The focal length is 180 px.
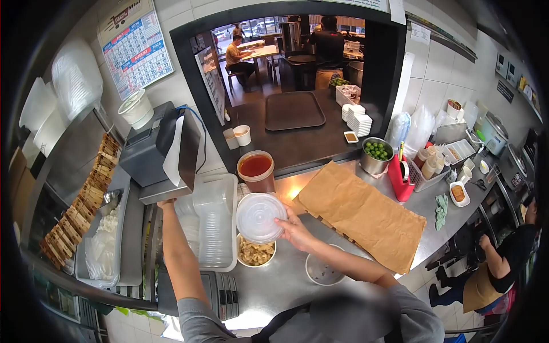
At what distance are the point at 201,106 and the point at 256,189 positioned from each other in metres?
0.362

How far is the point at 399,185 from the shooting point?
64.9cm

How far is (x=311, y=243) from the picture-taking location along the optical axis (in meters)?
0.399

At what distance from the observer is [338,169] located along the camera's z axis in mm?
778

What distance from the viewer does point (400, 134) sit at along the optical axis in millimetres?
672

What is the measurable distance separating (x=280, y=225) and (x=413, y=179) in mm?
679

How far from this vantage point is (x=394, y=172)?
691 millimetres

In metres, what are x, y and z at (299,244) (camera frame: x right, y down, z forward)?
(0.049, 0.177, 0.417)

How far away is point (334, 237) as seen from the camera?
608 millimetres

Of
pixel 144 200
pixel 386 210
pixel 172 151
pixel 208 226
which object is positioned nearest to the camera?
pixel 172 151

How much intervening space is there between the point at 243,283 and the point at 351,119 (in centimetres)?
91.9

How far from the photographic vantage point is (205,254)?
0.502 m

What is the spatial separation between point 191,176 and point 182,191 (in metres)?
0.048

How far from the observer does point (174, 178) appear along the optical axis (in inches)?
14.76

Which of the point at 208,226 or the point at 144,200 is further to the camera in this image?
the point at 208,226

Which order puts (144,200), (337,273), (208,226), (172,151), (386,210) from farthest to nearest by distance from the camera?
(386,210) > (208,226) > (337,273) > (144,200) > (172,151)

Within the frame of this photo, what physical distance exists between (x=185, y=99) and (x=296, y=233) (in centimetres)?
50.8

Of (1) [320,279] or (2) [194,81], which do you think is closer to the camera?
(2) [194,81]

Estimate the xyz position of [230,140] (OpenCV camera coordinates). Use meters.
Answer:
(-0.253, -0.174, 0.853)

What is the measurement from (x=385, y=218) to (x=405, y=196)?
0.144 meters

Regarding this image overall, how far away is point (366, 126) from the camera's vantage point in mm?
802

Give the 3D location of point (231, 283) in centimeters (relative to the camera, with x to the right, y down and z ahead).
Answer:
(-16.8, 37.6, 50.7)
